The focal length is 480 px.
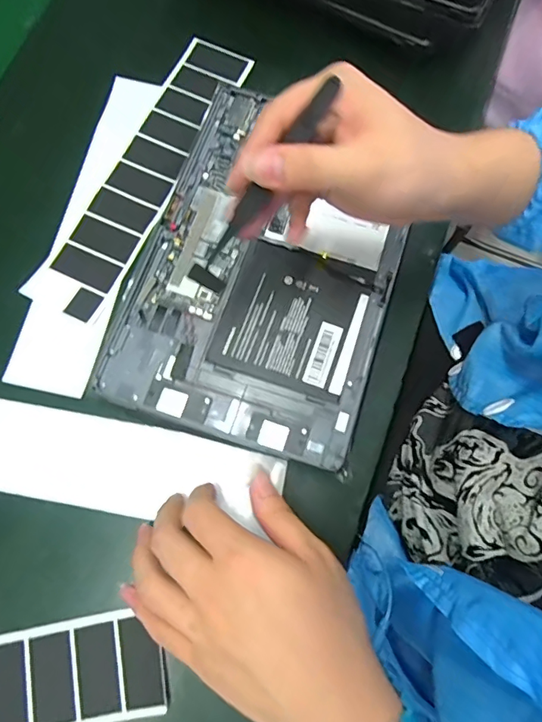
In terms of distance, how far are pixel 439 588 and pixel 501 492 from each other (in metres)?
0.07

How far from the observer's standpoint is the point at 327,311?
0.32 metres

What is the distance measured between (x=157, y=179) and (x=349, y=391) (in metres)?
0.23

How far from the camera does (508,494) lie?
275 millimetres

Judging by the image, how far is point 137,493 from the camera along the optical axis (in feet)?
1.04

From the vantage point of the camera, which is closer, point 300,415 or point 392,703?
point 392,703

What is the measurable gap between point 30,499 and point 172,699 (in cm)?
15.0

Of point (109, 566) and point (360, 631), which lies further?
point (109, 566)

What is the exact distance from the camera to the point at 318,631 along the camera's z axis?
0.719ft

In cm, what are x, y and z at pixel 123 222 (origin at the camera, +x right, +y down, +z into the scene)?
(-11.3, -10.6, 36.6)

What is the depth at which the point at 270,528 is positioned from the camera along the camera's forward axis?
0.26 metres

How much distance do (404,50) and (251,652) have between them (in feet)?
1.47

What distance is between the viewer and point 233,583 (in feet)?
0.76

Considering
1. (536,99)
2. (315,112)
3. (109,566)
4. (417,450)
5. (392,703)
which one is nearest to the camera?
(392,703)

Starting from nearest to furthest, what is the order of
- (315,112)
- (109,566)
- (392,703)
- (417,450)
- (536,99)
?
1. (392,703)
2. (315,112)
3. (109,566)
4. (417,450)
5. (536,99)

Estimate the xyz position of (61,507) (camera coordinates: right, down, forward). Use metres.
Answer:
(-0.136, 0.095, 0.308)

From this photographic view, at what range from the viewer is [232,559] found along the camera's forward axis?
23.6 centimetres

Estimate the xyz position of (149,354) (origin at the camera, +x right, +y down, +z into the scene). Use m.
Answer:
(-0.079, -0.004, 0.310)

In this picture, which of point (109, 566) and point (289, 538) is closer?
point (289, 538)

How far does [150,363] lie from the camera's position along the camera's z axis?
0.31 meters

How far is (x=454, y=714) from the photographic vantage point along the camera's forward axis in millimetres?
221

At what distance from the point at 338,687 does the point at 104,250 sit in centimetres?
31.4

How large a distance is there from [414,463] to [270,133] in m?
0.26
